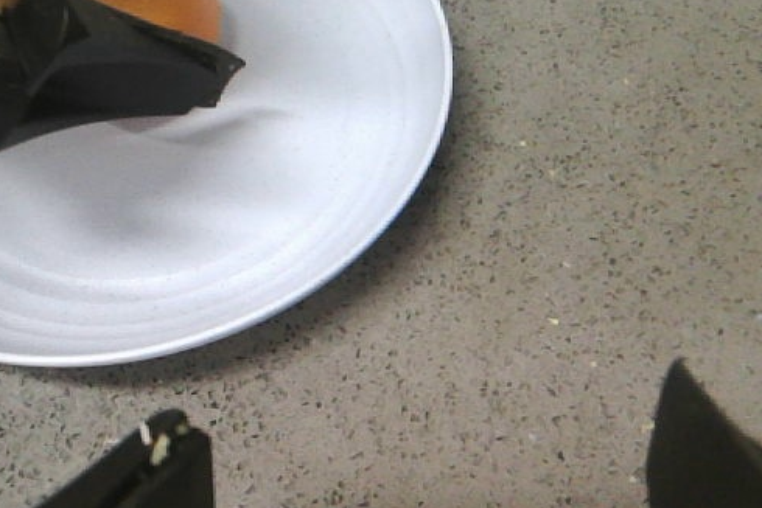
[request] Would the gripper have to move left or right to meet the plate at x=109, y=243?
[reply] Left, as far as I can tell.
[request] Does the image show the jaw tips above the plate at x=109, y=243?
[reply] No.
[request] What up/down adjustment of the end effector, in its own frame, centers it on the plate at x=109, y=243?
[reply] Go 0.020 m down.
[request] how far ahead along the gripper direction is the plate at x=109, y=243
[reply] Roughly 0.150 m ahead of the tips.
